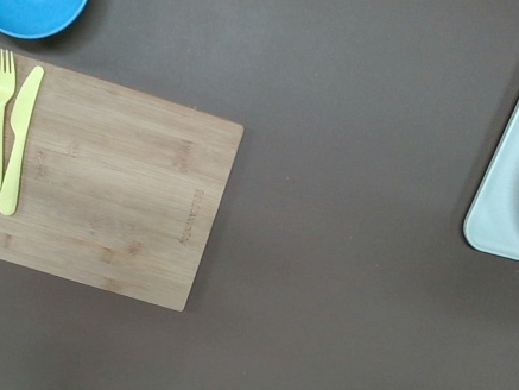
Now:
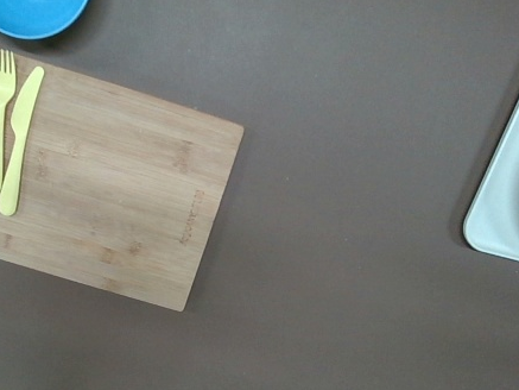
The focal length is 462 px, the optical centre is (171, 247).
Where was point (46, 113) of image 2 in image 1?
[46, 113]
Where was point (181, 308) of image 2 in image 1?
[181, 308]
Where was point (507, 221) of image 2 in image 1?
[508, 221]
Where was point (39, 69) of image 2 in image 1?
[39, 68]
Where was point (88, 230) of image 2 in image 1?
[88, 229]
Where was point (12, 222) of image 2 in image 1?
[12, 222]
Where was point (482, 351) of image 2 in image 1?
[483, 351]
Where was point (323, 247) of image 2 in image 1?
[323, 247]
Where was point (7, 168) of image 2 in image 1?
[7, 167]
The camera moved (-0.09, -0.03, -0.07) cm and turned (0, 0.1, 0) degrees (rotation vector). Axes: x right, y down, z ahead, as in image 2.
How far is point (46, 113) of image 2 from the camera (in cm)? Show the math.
Same point in image 1: (46, 113)
Lens distortion: small
Without the rotation = (46, 113) rotated by (0, -0.1, 0) degrees = (45, 113)
Parallax in x = 45 - 46 = -1 px, too small to triangulate
Estimated depth ≈ 51.8 cm
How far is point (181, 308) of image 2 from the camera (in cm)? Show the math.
Same point in image 1: (181, 308)
Lens distortion: small
Without the rotation = (181, 308) rotated by (0, -0.1, 0) degrees = (180, 308)
Parallax in x = 180 - 181 = -1 px, too small to triangulate
Estimated depth ≈ 58.4 cm
